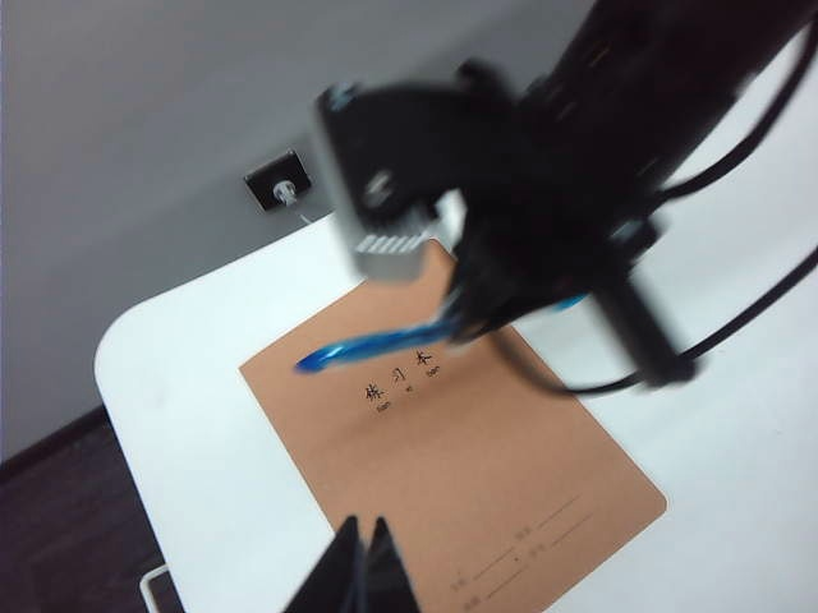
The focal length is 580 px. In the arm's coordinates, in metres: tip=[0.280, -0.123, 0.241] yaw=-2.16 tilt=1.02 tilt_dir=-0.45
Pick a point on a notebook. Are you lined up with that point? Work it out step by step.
Notebook: at (486, 485)
Going straight down, the gripper lands at: (501, 605)
Offset right in the picture ≈ -0.005 m
Offset up in the picture ≈ 0.067 m
Picture right, in the arm's axes = (cos(yaw), sin(yaw)) = (cos(-2.16), sin(-2.16)) = (-0.556, -0.831)
Picture up, in the arm's axes = (-sin(yaw), cos(yaw)) = (0.831, -0.556)
Move = offset right * picture right + offset up * picture up = -0.005 * (-0.556, -0.831) + 0.067 * (0.831, -0.556) = (0.058, -0.033) m
New position = tip + move = (0.280, -0.123) + (0.058, -0.033) = (0.338, -0.156) m
Distance to move = sqrt(0.058^2 + (-0.033)^2) = 0.067 m
Lined up (within 0.02 m)? 0.067 >= 0.02, so no
